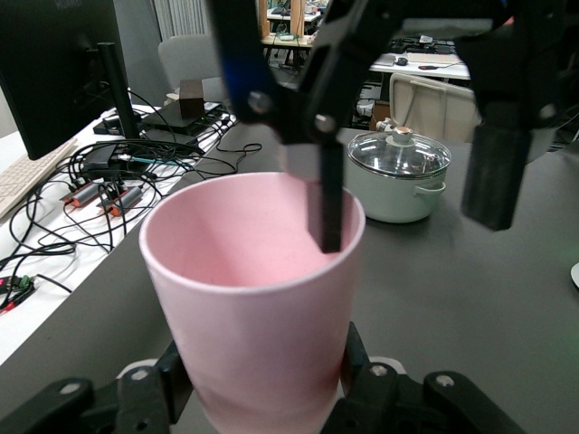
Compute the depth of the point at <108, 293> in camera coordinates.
64.4 cm.
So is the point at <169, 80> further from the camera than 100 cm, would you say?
yes
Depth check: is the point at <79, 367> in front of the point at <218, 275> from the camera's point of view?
no
